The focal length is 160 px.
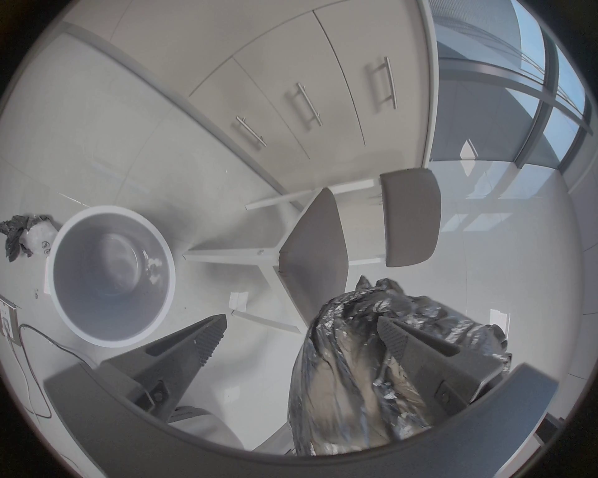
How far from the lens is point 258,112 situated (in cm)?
42.1

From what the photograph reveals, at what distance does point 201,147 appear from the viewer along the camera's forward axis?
0.528 m

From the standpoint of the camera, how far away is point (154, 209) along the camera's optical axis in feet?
1.293

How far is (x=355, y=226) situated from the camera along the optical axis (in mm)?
1237

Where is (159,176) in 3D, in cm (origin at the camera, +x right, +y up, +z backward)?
(-45.2, 20.2, -39.7)

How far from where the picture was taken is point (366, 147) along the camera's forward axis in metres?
0.508

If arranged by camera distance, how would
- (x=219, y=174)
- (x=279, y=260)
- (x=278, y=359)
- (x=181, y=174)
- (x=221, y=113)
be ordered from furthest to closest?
(x=278, y=359) → (x=219, y=174) → (x=181, y=174) → (x=221, y=113) → (x=279, y=260)

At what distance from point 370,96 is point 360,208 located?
0.686 m

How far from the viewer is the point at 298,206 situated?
1.169m

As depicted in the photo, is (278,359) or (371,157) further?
(278,359)

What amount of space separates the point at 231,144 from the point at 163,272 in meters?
0.614

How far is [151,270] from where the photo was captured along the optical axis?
29.0 cm

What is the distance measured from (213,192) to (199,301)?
16.84 inches

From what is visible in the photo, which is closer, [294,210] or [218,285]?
[218,285]

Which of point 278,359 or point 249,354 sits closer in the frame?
point 249,354

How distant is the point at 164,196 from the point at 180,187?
0.070 m

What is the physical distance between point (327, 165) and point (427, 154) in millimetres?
395

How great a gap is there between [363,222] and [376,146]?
715 mm

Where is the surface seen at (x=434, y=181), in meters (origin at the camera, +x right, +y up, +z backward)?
(0.421, 0.181, -0.394)

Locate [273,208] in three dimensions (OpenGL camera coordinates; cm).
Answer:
(-15.4, 18.1, -94.6)

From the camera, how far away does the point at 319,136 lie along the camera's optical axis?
19.63 inches

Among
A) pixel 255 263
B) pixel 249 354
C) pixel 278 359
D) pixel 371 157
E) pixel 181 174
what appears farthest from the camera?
pixel 278 359

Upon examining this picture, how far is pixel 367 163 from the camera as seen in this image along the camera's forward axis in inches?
23.09
